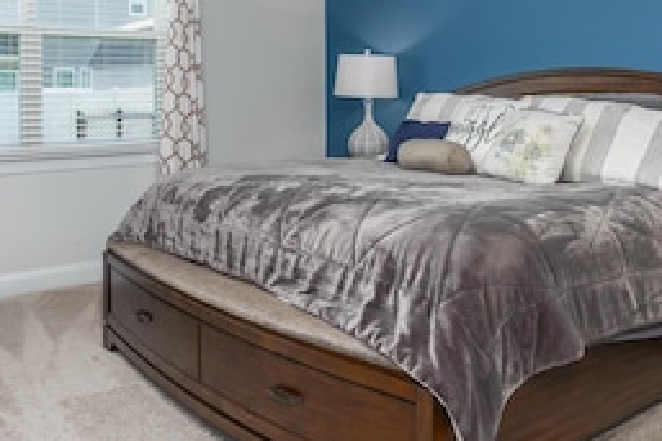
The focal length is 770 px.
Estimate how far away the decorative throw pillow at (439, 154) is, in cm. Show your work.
Edges: (396, 151), (472, 160)
True size ≈ 32.8 cm
Apparent size = √((472 - 396)² + (160 - 151)²) = 77 px
Depth = focal length × true size / apparent size = 770 × 32.8 / 77 = 328.0 cm
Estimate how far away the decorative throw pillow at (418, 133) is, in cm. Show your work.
Edges: (384, 160), (450, 125)
True size ≈ 37.0 cm
Apparent size = √((450 - 384)² + (160 - 125)²) = 75 px
Depth = focal length × true size / apparent size = 770 × 37.0 / 75 = 379.9 cm
